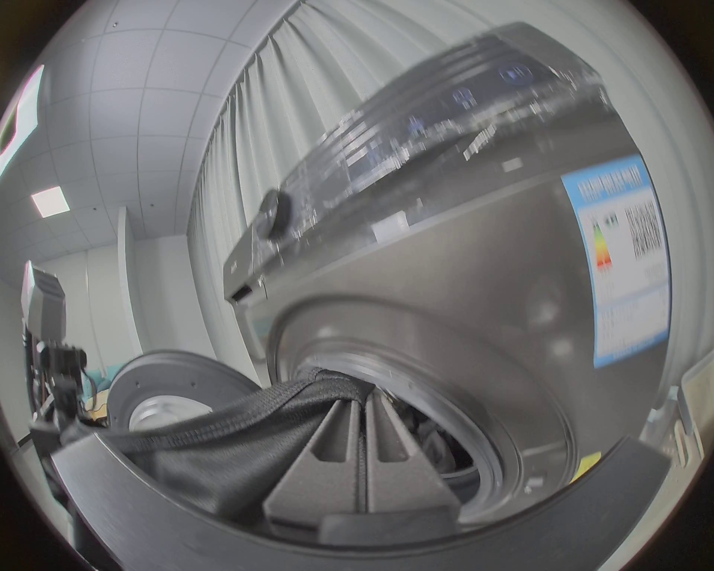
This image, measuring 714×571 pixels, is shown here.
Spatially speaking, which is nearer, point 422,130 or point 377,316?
point 422,130

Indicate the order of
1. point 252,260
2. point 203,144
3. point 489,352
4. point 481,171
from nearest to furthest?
point 481,171
point 489,352
point 252,260
point 203,144

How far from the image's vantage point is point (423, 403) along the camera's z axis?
5.64 inches

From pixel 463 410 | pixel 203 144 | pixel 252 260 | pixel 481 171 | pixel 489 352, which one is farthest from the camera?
pixel 203 144

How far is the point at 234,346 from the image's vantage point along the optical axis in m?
1.852

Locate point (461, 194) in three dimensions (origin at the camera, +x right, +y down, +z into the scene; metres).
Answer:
(0.059, -0.051, 0.095)

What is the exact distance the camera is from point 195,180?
1.970 meters

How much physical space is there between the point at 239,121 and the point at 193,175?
1.524 meters

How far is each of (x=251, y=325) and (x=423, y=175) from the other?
0.352 metres

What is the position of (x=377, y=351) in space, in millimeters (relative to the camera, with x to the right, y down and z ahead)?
(19, 62, 170)

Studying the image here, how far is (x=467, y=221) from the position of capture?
0.097 m

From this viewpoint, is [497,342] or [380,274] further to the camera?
[380,274]

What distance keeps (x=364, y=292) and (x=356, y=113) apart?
0.150 m

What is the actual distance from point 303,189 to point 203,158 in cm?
285.3

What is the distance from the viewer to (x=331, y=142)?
14.7 cm

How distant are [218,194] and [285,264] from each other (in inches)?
73.99

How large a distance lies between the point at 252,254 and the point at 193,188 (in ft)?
10.505

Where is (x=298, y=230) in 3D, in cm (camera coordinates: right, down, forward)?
(-5.6, -5.1, 17.6)

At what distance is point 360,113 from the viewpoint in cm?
12.5

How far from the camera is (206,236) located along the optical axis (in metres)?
1.878

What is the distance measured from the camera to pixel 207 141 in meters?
1.548

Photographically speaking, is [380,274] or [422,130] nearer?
[422,130]

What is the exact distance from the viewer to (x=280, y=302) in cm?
23.4
